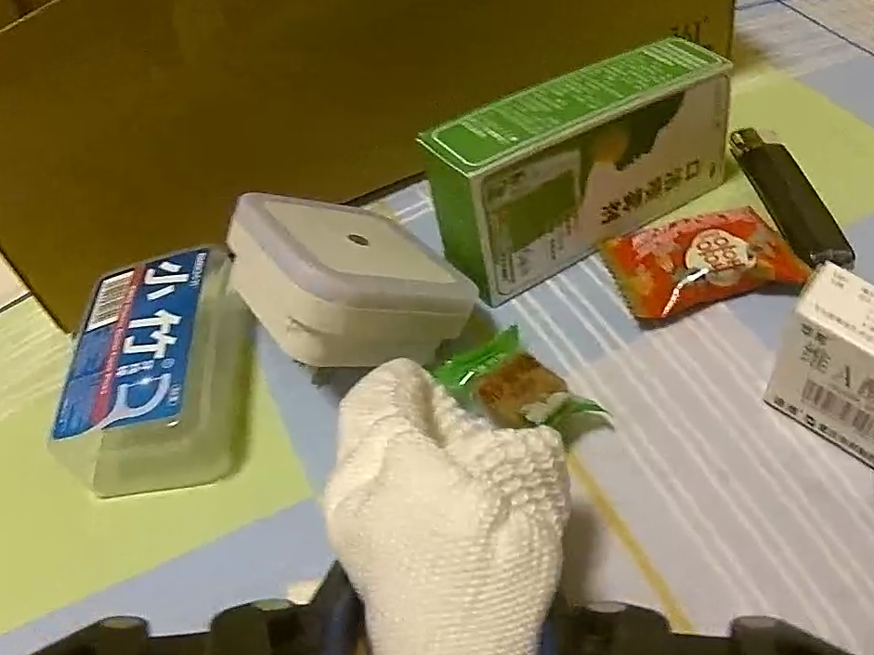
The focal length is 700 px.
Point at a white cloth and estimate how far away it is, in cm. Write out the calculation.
Location: (449, 513)
Edges: (338, 558), (559, 572)
Size in pixels = sqrt((559 - 338)**2 + (572 - 558)**2) = 221 px
True size ~ 4.0 cm
Depth = focal length * true size / size in pixels = 700 * 4.0 / 221 = 12.7 cm
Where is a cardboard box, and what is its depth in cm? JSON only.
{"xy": [263, 18], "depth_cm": 19.7}
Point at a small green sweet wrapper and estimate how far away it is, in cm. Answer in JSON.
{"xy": [495, 374], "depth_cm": 20.0}
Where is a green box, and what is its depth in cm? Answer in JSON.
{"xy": [578, 160], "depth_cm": 20.7}
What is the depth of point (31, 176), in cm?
20.1
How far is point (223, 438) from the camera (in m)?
0.210
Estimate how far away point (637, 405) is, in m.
0.203
